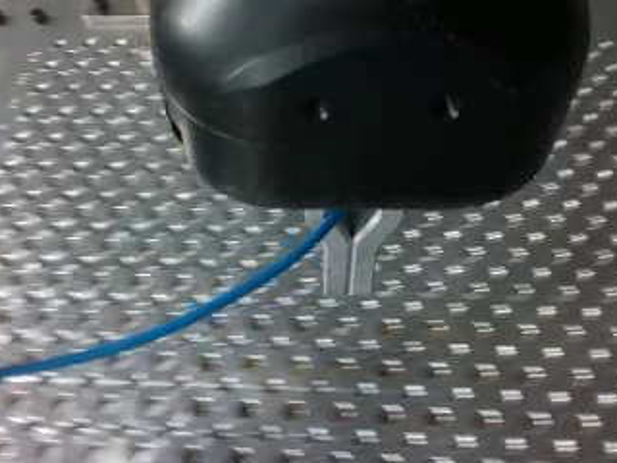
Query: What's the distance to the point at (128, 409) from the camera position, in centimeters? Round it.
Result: 25 centimeters
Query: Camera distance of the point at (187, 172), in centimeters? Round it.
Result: 32 centimeters
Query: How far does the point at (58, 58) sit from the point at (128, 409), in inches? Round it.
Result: 9 inches
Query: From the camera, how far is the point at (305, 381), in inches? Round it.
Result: 10 inches
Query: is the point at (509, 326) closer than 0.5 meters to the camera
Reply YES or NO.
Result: YES
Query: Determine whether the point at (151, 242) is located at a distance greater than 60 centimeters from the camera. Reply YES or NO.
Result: NO
